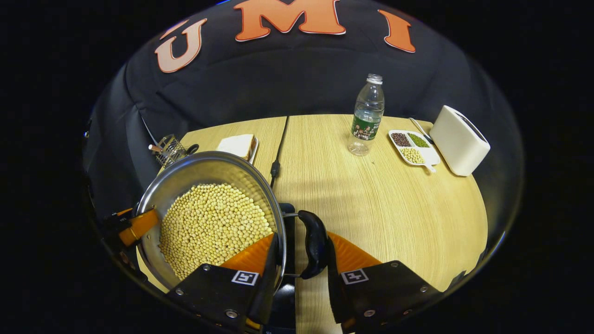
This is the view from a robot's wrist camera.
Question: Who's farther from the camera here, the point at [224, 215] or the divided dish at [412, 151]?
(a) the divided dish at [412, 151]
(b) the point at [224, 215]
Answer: a

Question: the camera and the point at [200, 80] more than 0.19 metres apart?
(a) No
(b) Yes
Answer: b

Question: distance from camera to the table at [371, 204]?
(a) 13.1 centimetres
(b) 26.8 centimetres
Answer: b

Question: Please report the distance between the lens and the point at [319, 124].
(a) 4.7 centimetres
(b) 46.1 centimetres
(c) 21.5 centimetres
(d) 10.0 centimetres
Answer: b

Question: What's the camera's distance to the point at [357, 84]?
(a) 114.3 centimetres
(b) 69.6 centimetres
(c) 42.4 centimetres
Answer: c

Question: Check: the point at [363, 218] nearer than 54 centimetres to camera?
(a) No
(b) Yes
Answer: b

